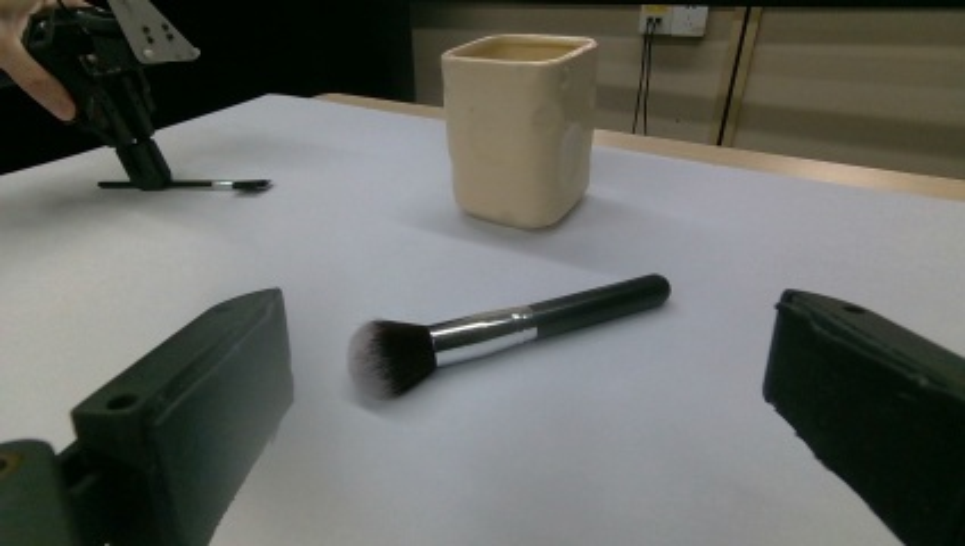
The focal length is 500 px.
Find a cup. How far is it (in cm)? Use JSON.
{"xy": [517, 76], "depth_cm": 27.4}
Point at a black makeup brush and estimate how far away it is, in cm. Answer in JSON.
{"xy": [397, 349], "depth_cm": 21.5}
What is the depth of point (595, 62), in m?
0.31
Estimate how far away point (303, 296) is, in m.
0.29
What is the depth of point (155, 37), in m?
0.37
